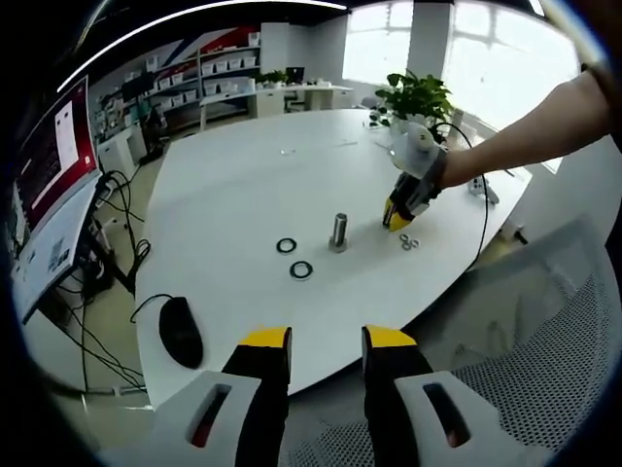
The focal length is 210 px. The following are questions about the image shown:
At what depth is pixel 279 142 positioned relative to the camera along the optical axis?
70.1 centimetres

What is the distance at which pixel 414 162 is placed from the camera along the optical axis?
258 millimetres

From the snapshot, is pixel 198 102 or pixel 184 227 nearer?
pixel 184 227

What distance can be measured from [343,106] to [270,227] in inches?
142.91

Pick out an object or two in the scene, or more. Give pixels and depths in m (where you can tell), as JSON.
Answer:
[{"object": "monitor", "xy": [53, 185]}, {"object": "potted plant", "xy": [418, 97], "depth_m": 0.750}, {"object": "white table", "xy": [243, 185], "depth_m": 0.489}, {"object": "threaded stud", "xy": [338, 232], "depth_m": 0.326}, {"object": "black mouse", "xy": [181, 331], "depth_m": 0.213}, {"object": "mesh chair", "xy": [505, 360]}]

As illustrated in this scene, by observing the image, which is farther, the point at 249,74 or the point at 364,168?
the point at 249,74

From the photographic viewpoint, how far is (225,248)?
34.5cm

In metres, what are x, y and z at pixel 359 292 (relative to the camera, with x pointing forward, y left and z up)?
(0.300, -0.055, -0.083)

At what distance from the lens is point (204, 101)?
232.7cm

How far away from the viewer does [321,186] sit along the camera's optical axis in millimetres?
492

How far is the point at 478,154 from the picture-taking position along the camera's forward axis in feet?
0.76

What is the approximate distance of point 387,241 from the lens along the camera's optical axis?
0.37 m

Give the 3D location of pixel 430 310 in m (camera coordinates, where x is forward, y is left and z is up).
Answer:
(0.285, -0.173, -0.119)

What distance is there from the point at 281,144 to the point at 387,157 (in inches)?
14.97

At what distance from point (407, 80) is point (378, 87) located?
2918 millimetres

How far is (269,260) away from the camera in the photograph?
0.33 metres

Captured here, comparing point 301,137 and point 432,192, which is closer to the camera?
point 432,192

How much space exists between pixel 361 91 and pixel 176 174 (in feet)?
13.02
